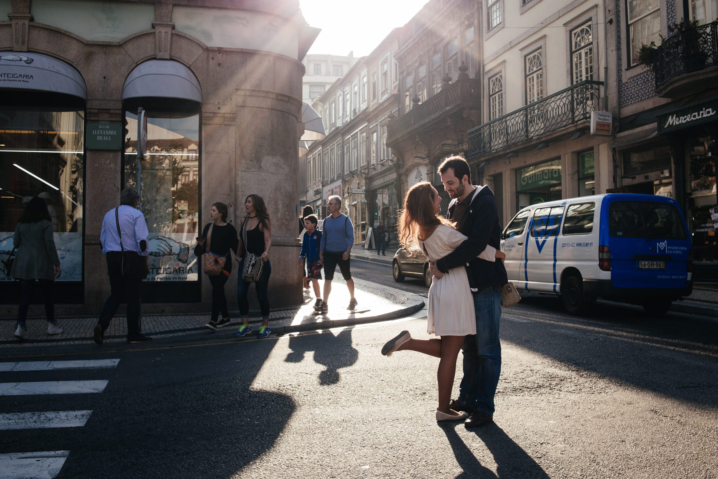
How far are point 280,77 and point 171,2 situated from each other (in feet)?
7.48

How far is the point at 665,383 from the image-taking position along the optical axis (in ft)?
15.9

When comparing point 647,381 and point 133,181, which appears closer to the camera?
point 647,381

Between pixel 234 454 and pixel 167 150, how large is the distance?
323 inches

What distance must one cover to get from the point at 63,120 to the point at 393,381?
829cm

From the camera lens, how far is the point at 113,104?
32.8 ft

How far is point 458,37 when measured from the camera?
86.3 ft

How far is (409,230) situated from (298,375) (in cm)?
212

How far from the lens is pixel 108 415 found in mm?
4191

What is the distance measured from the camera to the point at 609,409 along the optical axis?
4156mm

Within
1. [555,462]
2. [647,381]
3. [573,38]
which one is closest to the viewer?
[555,462]

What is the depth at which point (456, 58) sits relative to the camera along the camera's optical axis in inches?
1053

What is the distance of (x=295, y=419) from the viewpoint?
405 cm

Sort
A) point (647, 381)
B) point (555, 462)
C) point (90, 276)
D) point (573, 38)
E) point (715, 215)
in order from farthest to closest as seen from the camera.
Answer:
point (573, 38)
point (715, 215)
point (90, 276)
point (647, 381)
point (555, 462)

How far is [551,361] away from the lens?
575cm

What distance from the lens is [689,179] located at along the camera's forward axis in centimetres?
1451

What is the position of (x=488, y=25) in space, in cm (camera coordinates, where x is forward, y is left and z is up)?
(2395, -544, 902)

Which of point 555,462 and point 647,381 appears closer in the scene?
point 555,462

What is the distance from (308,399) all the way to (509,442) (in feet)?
5.47

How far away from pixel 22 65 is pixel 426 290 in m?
9.45

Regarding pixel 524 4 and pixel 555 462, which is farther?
pixel 524 4

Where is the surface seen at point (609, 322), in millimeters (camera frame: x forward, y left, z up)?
(8414, -3701, -1232)

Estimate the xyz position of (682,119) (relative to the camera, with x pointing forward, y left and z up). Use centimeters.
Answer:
(1388, -790, 291)
